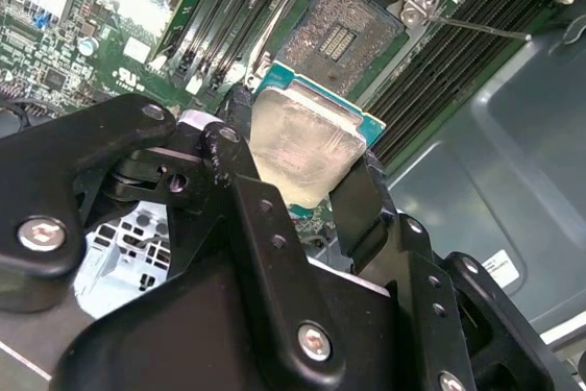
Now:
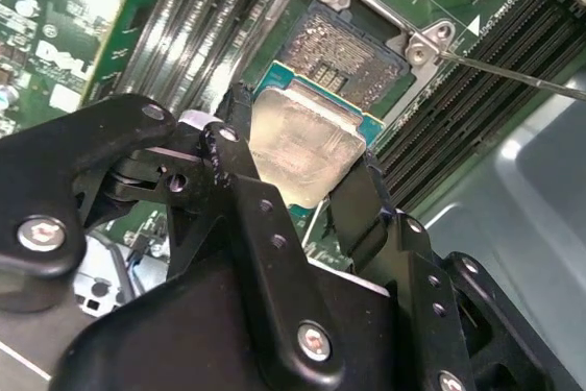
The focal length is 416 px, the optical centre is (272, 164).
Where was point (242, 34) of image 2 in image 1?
out of view
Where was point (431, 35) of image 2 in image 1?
[421, 3]
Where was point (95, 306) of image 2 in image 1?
[140, 232]
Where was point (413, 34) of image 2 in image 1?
[407, 1]
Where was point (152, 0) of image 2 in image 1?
out of view
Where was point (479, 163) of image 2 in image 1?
[458, 108]
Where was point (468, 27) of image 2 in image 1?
out of view
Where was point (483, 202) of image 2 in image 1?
[460, 138]
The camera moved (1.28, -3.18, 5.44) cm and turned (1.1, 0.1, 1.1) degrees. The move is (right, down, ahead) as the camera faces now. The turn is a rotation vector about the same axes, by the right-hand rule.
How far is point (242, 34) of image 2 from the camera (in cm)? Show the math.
Match in image 1: out of view, so can't triangulate
Depth ≈ 17.0 cm
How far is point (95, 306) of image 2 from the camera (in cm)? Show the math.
Match in image 1: (140, 232)
Lens distortion: small
Corrected for the turn = (140, 232) rotated by (-1.1, -0.1, -1.1) degrees = (140, 243)
Parallax in y = 243 - 306 = -63 px
Pixels from centre = 243 - 164 = 79 px
Depth = (focal length * move down - pixels from centre * move ahead) / parallax = (416 * (-3.18) - 79 * 5.44) / (-63) = (-1322.88 - 429.76) / (-63) = -1752.64 / (-63) = 27.8 cm
